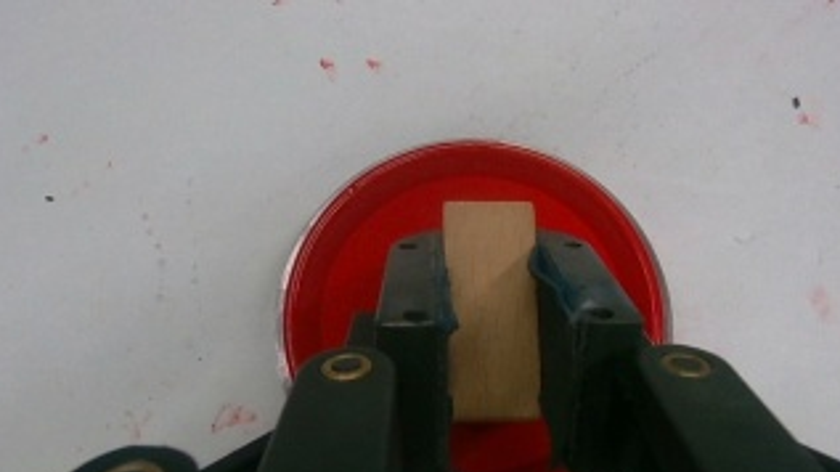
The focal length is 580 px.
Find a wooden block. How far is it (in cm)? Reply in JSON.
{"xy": [488, 229], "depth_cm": 10.5}
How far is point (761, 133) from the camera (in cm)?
14.2
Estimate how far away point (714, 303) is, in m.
0.131
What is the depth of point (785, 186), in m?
0.138
